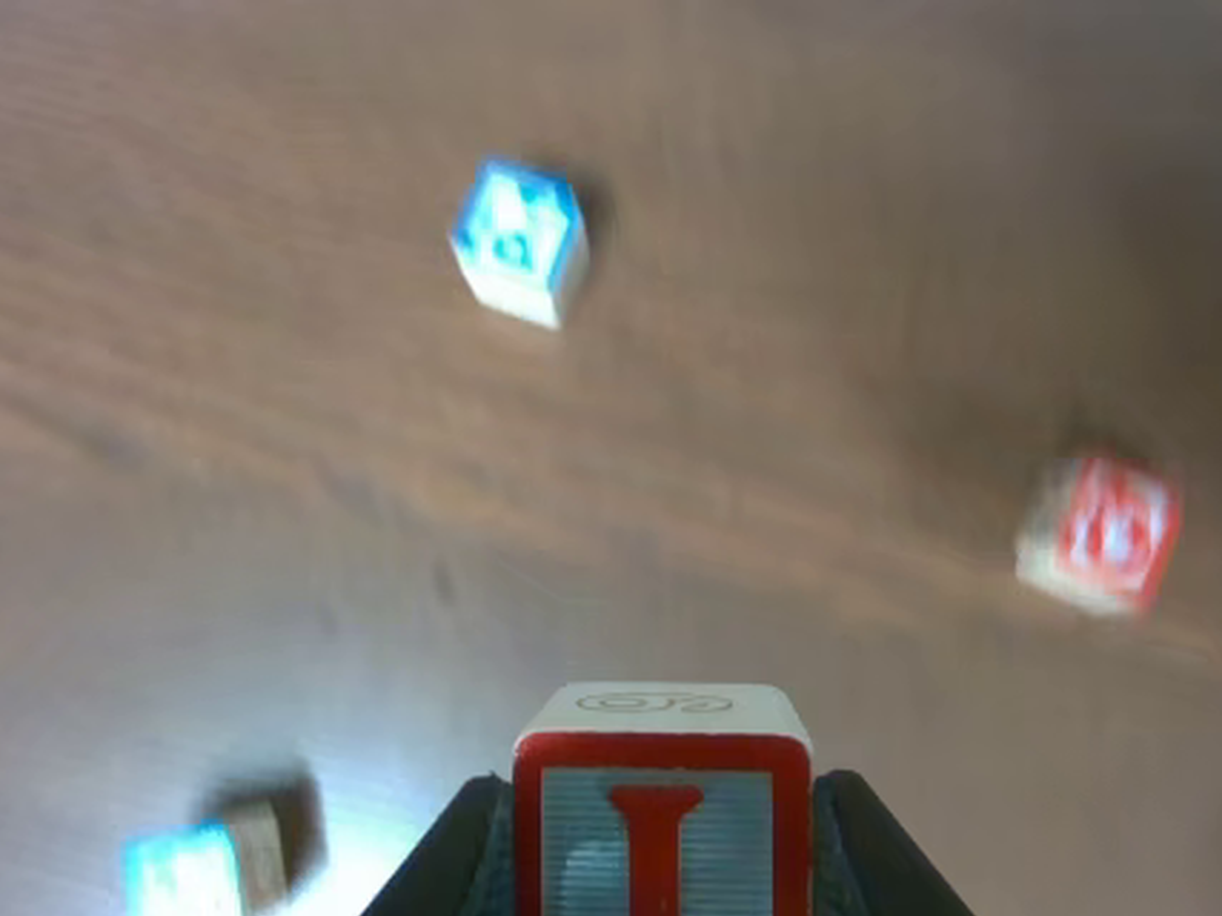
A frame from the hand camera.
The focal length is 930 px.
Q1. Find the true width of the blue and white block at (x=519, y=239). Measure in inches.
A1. about 1.6 inches

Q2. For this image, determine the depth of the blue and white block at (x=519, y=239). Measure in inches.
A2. about 10.8 inches

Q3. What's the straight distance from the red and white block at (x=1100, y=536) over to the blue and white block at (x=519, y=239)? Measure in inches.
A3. about 7.4 inches

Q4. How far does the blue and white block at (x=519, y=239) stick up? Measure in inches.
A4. about 1.2 inches

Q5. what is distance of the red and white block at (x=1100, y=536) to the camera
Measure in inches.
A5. about 10.2 inches

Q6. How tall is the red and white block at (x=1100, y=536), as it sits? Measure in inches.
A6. about 1.2 inches

